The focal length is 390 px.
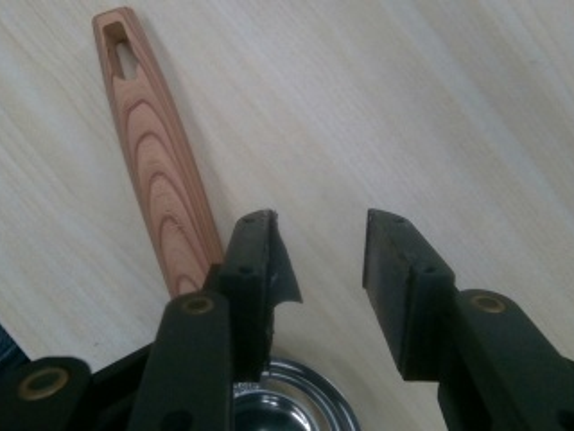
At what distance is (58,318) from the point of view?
0.149m

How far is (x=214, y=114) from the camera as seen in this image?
15.4cm

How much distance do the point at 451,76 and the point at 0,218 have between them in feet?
0.608

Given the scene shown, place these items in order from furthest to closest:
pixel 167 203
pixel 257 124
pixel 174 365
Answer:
pixel 257 124 > pixel 167 203 > pixel 174 365

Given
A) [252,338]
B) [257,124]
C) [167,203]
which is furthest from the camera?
[257,124]

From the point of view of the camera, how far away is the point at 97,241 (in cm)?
15.0

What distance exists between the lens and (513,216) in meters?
0.157

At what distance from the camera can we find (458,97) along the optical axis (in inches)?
6.16

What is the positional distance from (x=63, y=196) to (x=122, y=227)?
1.01 inches

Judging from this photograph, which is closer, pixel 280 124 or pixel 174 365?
pixel 174 365

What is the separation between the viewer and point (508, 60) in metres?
0.157

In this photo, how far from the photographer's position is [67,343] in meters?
0.150

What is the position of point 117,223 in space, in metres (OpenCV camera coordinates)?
(-0.066, 0.003, 0.150)

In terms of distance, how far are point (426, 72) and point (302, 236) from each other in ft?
0.270

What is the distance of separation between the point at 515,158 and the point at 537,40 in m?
0.048

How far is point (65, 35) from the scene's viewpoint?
15.1 centimetres

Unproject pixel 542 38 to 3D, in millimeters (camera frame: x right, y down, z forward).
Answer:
(103, -71, 157)

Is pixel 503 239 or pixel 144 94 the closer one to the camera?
pixel 144 94

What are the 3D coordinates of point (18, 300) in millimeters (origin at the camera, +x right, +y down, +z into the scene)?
(-104, 33, 148)

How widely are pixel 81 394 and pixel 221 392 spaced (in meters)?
0.021

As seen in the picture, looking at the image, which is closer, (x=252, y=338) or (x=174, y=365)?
(x=174, y=365)

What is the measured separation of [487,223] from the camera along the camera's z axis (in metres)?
0.157

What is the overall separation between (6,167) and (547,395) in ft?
0.582
